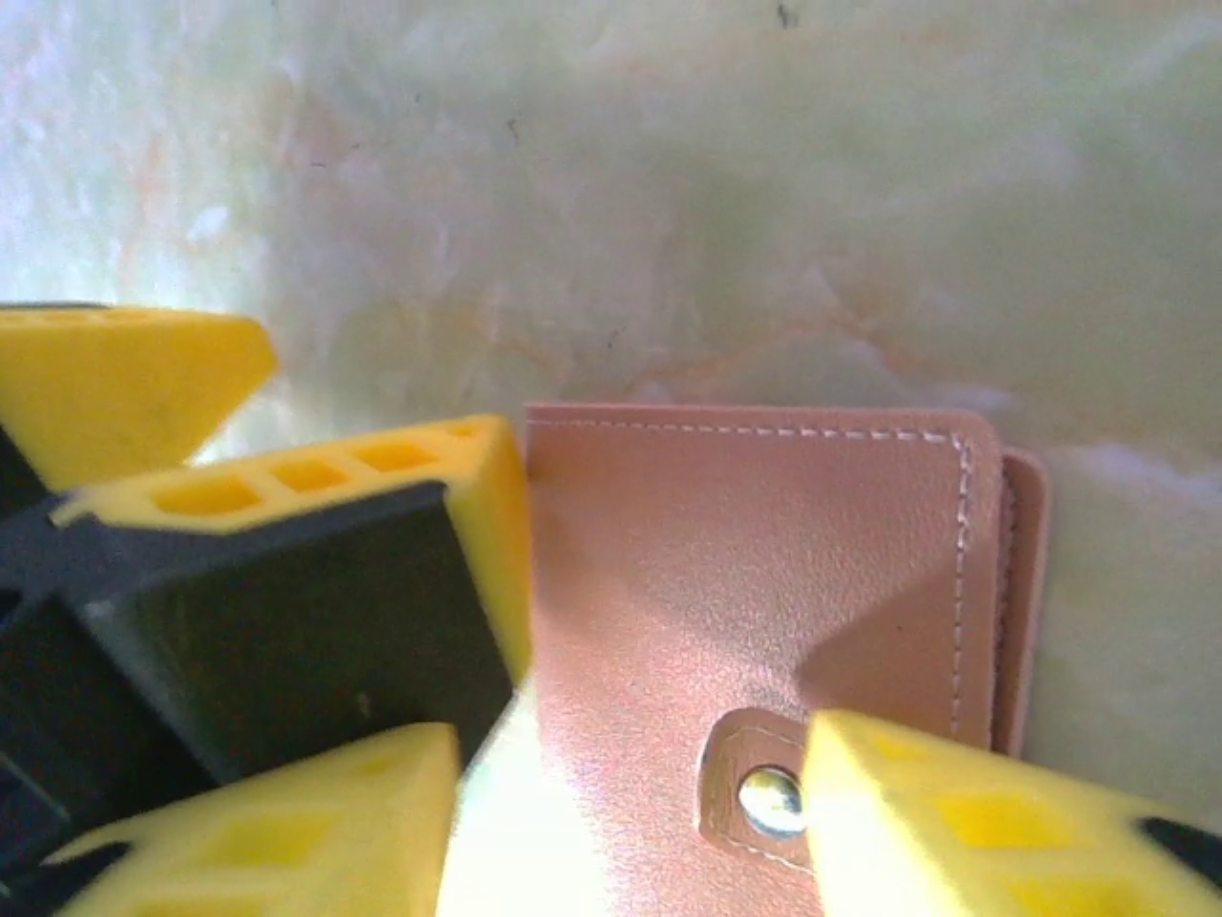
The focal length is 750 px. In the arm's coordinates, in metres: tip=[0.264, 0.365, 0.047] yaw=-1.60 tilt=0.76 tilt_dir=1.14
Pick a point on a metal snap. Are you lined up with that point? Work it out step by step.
Metal snap: pixel (774, 799)
Going straight down, the gripper lands at: (732, 685)
Error right in the image: about 0.006 m
Error up in the image: about -0.017 m
Image right, in the arm's axes = (cos(yaw), sin(yaw)) = (cos(-1.60), sin(-1.60)) = (-0.029, -1.000)
Image up, in the arm's axes = (-sin(yaw), cos(yaw)) = (1.000, -0.029)
Move = error right * image right + error up * image up = 0.006 * (-0.029, -1.000) + (-0.017) * (1.000, -0.029) = (-0.017, -0.006) m
New position = tip + move = (0.264, 0.365) + (-0.017, -0.006) = (0.247, 0.359) m
Length of the move = sqrt((-0.017)^2 + (-0.006)^2) = 0.018 m
Lined up (within 0.02 m)? 0.018 < 0.02, so yes
